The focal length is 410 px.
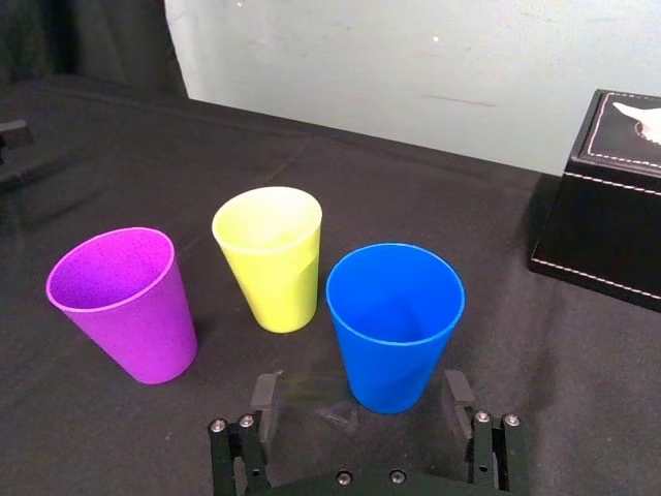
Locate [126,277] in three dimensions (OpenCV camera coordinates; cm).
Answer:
(-12.9, 1.4, 25.1)

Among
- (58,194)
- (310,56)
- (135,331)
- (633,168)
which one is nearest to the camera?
(135,331)

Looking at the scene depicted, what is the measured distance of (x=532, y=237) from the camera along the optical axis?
33.7cm

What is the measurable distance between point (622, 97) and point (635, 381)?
0.671 ft

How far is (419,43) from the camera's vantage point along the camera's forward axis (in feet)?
2.11

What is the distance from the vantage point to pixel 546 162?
646 millimetres

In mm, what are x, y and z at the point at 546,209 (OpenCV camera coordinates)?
(190, -41, 362)

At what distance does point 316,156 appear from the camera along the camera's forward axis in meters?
0.46

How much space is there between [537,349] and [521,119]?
1.596 feet

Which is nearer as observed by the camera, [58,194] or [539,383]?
[539,383]

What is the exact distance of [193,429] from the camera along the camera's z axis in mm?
228

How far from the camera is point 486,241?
13.25 inches

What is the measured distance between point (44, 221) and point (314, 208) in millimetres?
305

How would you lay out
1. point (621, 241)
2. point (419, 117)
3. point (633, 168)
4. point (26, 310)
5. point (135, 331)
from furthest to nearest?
point (419, 117) → point (26, 310) → point (621, 241) → point (633, 168) → point (135, 331)

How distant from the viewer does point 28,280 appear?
32.8cm

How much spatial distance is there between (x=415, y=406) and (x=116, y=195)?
362 millimetres

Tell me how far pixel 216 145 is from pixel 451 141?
418 mm

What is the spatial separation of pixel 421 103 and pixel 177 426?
0.64 meters

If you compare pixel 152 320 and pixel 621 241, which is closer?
pixel 152 320

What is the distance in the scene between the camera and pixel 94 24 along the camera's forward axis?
77.2 cm

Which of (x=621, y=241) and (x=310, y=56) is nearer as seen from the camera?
(x=621, y=241)

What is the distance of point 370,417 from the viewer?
229 millimetres

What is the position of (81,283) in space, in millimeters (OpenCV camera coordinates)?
(-142, 16, 226)
